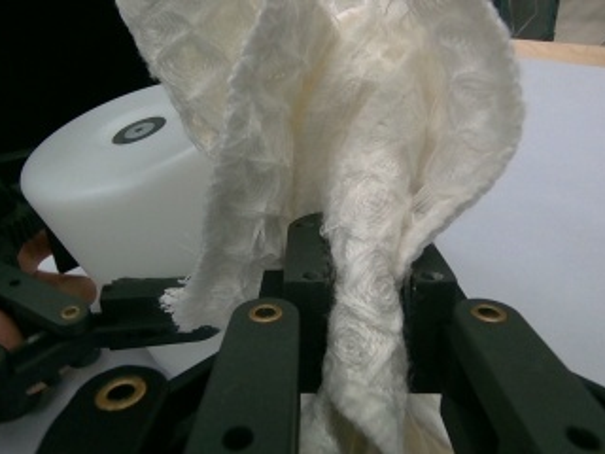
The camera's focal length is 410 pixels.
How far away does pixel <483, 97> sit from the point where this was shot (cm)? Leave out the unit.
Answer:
8.2
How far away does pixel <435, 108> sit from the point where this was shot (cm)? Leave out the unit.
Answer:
8.8
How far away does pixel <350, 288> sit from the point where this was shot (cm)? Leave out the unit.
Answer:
7.9
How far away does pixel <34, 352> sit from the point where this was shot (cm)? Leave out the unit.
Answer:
12.3
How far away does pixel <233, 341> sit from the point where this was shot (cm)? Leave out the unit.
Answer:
6.4
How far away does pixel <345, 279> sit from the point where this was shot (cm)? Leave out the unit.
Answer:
8.1
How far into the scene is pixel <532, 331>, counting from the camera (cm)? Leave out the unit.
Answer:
6.5
